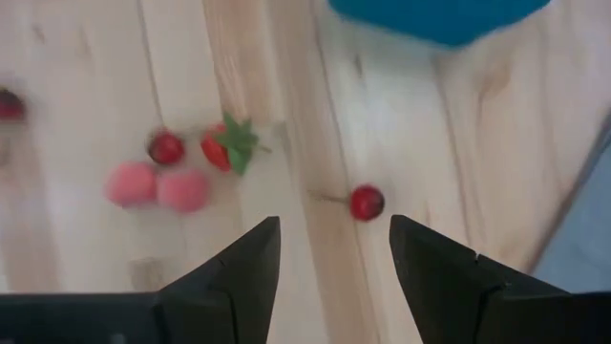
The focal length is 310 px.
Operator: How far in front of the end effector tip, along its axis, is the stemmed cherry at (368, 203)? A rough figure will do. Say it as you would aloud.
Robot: Nine centimetres.
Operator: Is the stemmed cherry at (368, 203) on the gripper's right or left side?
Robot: Right.
